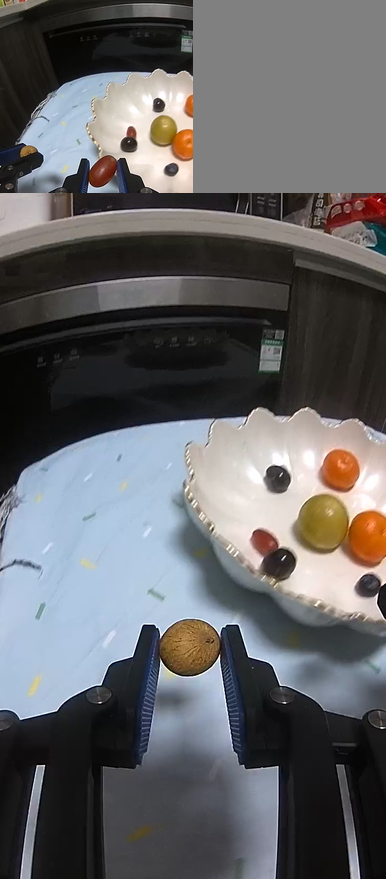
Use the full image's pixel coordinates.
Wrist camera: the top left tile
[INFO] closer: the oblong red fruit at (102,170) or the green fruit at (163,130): oblong red fruit
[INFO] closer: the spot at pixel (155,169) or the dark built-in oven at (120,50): spot at pixel (155,169)
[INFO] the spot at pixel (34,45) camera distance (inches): 23.9
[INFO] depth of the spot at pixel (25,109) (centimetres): 56.4
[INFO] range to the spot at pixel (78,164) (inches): 9.4
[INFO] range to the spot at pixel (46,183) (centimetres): 21.5
